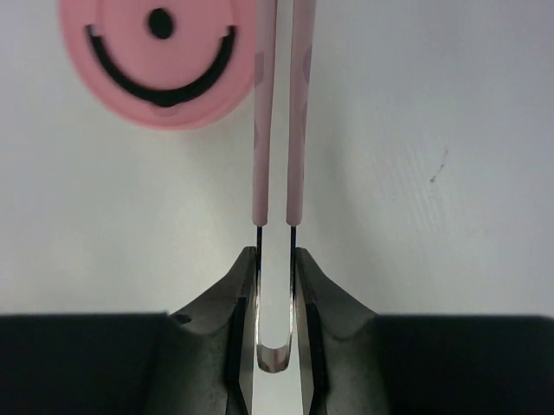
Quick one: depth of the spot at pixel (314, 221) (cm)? ~24.0 cm
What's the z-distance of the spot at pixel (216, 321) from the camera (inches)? ~2.8 in
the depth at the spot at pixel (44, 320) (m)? ~0.034 m
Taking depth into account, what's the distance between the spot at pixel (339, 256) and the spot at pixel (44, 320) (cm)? ~22.3 cm
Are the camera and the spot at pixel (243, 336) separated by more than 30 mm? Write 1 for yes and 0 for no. 1
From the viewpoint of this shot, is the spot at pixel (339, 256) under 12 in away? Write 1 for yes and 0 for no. 1
